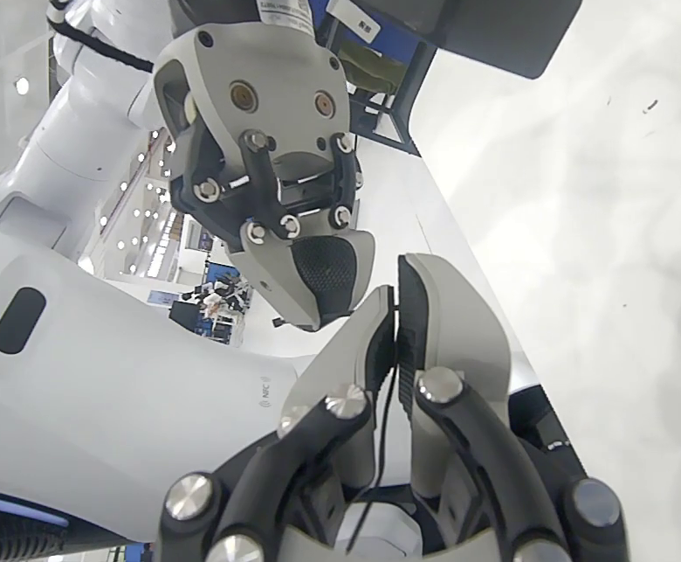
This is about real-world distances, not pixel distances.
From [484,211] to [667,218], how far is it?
20.2 cm

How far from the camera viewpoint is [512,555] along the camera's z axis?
5.5 cm

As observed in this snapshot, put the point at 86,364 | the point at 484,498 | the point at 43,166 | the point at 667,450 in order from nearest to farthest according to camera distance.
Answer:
the point at 484,498
the point at 667,450
the point at 86,364
the point at 43,166

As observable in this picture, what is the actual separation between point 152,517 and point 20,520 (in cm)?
10.3

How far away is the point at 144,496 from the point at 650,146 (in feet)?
1.63

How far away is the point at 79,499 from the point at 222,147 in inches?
13.78

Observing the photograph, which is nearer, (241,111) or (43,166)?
(241,111)

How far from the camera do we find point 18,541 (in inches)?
13.49

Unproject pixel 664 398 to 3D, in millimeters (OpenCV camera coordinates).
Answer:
(194, 69, 224)

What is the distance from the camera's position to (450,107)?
1.856 ft

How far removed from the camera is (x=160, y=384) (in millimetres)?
405

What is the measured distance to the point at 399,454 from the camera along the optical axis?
492mm

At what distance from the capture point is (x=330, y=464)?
3.11 inches

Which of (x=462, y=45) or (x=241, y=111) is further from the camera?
(x=241, y=111)

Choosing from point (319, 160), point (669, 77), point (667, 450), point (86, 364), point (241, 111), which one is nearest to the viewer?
point (241, 111)

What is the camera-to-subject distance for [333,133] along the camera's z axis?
17.7 cm

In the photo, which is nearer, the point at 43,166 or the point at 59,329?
the point at 59,329

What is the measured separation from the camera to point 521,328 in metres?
0.35

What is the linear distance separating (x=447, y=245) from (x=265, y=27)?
1.69 m

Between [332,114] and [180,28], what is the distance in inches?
2.56

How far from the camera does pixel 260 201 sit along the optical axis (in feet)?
0.51

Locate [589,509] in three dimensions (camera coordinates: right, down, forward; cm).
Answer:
(4.1, 3.7, 6.2)

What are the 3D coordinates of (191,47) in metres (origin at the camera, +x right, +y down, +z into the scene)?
(-0.048, -0.077, 0.137)
